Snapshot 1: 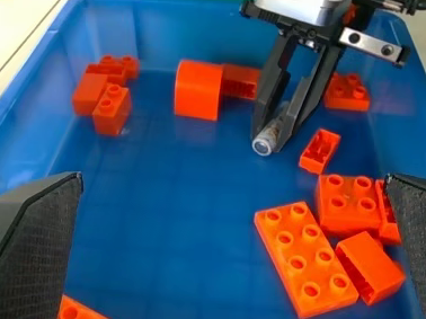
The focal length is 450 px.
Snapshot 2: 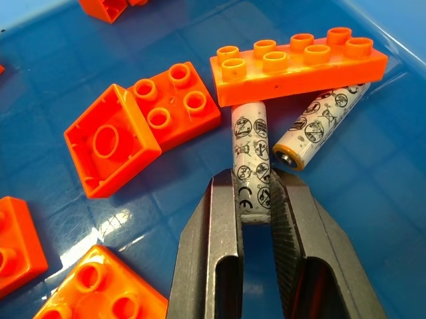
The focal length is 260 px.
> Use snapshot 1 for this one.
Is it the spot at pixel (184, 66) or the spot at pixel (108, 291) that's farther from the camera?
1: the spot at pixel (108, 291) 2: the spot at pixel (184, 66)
2
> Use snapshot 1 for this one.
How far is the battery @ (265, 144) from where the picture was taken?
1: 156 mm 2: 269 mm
2
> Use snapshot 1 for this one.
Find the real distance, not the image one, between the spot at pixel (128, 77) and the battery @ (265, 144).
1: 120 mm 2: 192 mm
1
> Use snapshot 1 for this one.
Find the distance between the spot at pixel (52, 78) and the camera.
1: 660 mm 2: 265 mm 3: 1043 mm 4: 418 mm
2
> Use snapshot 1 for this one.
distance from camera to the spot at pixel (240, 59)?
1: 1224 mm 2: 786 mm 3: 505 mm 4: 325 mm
4
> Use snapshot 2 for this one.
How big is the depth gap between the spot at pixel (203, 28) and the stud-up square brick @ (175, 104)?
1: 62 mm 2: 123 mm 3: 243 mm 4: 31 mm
4
